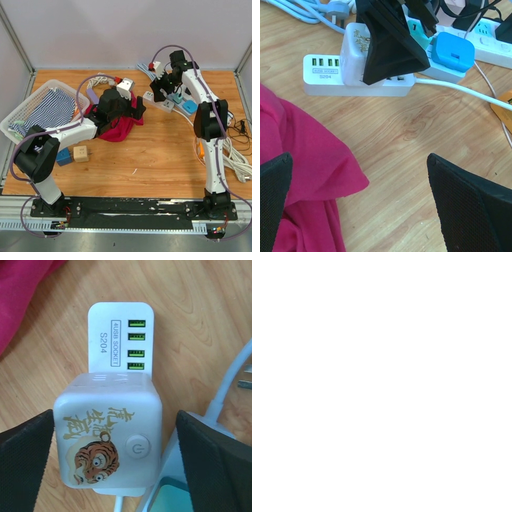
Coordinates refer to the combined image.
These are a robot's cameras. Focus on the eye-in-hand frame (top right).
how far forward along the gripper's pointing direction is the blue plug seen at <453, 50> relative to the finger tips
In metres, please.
About 0.24 m.

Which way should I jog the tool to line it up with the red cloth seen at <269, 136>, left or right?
I'd say left.

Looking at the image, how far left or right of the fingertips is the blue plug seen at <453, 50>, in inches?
6 in to the right.

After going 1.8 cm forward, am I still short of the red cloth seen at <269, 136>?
Yes

